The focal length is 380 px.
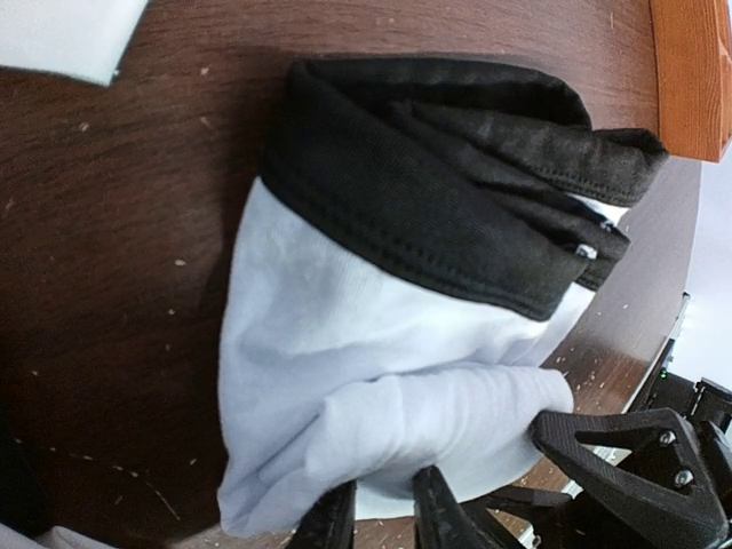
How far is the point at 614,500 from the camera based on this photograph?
0.090 metres

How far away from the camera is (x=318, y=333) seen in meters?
0.072

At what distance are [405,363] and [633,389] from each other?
16.81 inches

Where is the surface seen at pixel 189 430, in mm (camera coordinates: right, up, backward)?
(-40, -31, -72)

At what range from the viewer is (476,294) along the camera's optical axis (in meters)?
0.082

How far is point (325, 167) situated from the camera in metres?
0.064

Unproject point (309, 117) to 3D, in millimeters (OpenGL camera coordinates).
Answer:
(-12, 29, -62)

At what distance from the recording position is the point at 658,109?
0.206 metres

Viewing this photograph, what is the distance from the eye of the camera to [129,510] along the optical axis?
0.214 ft

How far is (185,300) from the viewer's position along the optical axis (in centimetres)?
6.5

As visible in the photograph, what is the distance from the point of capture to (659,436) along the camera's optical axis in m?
0.114

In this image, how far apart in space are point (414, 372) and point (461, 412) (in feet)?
0.050

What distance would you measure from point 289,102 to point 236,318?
4.1 centimetres

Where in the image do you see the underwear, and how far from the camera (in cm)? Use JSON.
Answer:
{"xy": [344, 344], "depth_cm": 7.5}

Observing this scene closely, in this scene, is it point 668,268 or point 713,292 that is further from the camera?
point 713,292

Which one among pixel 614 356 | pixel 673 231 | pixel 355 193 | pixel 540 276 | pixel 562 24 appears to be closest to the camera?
pixel 355 193

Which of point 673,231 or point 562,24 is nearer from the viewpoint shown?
point 562,24

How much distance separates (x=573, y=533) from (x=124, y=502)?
17.0 centimetres
